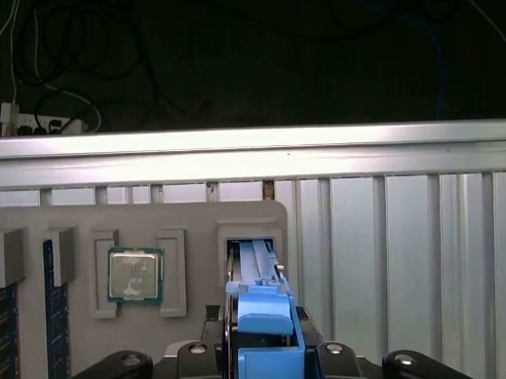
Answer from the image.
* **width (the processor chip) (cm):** 3.5
